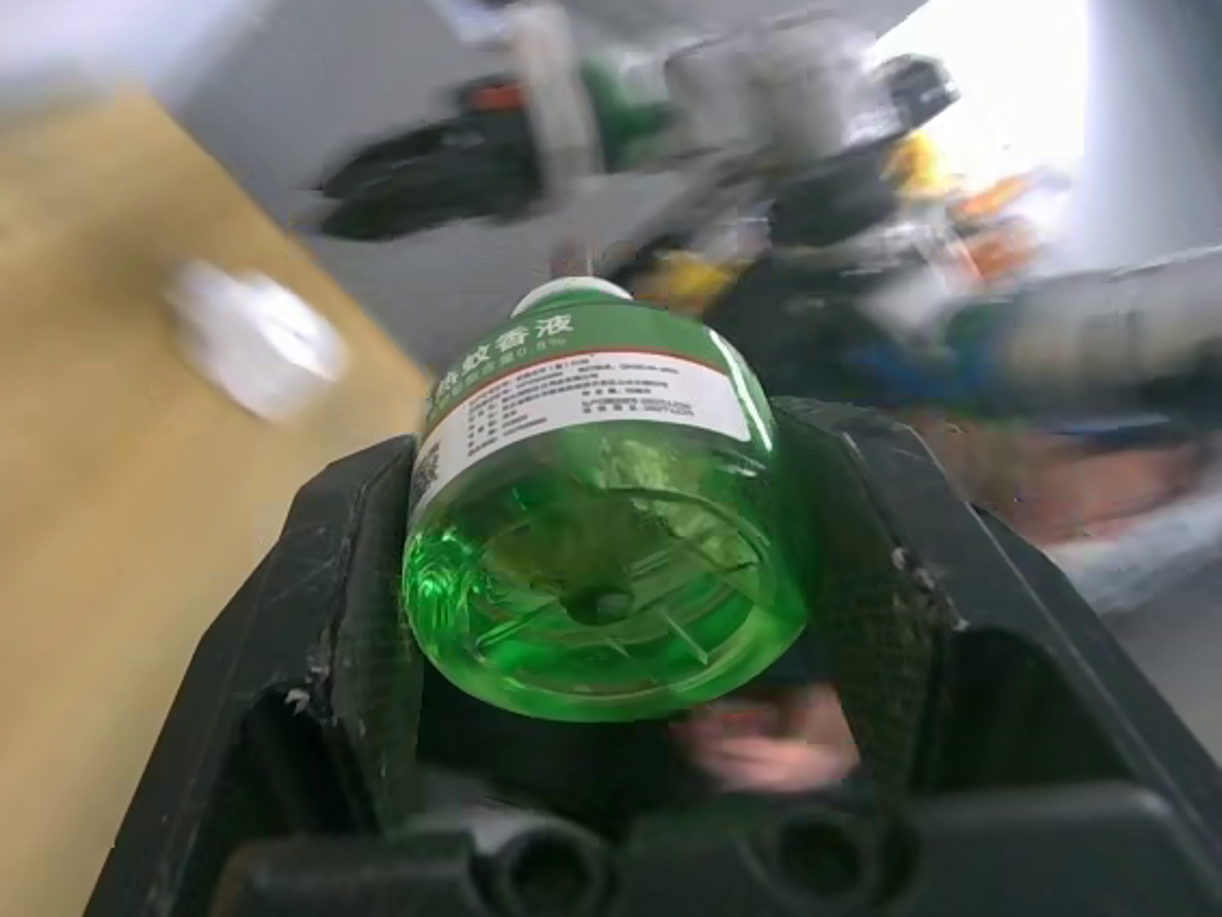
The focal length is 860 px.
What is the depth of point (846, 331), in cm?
38.5
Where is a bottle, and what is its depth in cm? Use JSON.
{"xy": [595, 530], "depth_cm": 8.4}
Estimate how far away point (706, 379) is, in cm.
8.9
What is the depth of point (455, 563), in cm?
8.5
